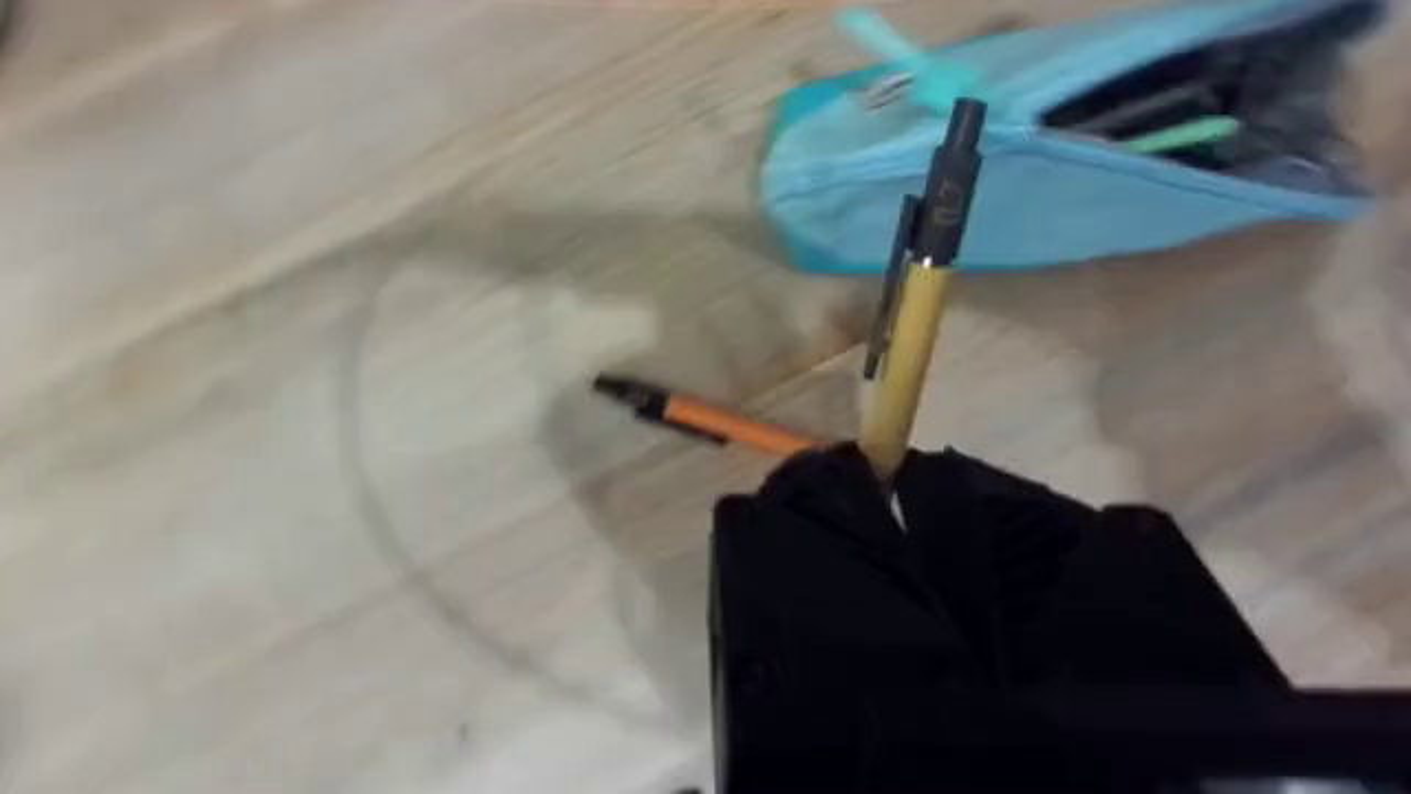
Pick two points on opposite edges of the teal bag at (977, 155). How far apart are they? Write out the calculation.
Real span ≈ 23.7 cm
Edge pixels: (758, 189), (1332, 101)
Span in the image = sqrt((1332 - 758)^2 + (189 - 101)^2) = 581 px
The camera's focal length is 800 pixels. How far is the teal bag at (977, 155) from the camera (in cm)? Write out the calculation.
Depth = focal length * real span / span in the image = 800 * 23.7 / 581 = 32.6 cm
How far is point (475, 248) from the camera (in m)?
0.346
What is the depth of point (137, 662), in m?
0.349
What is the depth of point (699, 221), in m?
0.354
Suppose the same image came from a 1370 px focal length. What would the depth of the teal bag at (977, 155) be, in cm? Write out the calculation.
Depth = focal length * real span / span in the image = 1370 * 23.7 / 581 = 55.9 cm
